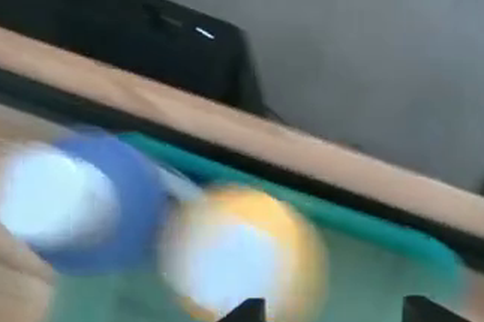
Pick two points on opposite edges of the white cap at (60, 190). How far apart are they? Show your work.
Actual size ≈ 2.7 cm
Edge pixels: (37, 246), (75, 158)
Size in the image = √((75 - 37)² + (246 - 158)²) = 96 px
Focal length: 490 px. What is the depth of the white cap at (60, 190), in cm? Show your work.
Depth = focal length · actual size / size in the image = 490 · 2.7 / 96 = 13.8 cm
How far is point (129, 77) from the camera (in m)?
0.295
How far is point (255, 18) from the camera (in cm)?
114.7
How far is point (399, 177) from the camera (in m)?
0.290
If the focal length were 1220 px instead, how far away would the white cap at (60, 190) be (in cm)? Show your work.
Depth = focal length · actual size / size in the image = 1220 · 2.7 / 96 = 34.3 cm
